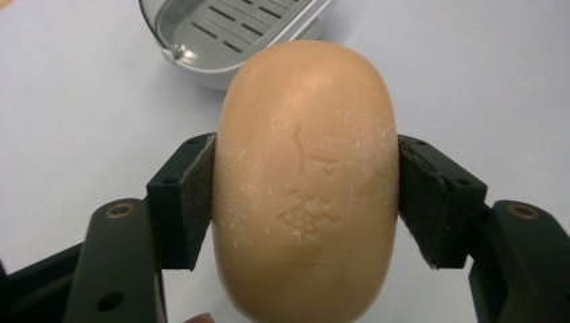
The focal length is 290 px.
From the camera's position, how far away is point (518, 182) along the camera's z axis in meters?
0.20

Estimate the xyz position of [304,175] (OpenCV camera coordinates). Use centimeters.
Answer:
(0.5, 0.4, 7.9)

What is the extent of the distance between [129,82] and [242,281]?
0.18 meters

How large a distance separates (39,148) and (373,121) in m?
0.22

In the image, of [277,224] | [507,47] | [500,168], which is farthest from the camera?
[507,47]

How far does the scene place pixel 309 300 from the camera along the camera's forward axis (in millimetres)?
79

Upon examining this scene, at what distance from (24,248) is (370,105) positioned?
8.76 inches

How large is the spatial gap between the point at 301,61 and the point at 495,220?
0.07m

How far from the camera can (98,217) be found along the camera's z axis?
2.73 inches

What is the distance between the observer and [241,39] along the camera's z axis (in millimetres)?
181

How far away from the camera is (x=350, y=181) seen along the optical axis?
8.1 cm

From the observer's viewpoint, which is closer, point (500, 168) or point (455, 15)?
point (500, 168)

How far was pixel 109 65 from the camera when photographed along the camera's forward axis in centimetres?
21.1

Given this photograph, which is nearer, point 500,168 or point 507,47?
point 500,168

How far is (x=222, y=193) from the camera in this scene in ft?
0.28

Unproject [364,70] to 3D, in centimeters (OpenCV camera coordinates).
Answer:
(2.6, -2.9, 9.4)

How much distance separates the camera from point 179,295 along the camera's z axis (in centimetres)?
17.7

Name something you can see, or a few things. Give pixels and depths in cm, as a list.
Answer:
- dish [229, 34]: 18.3 cm
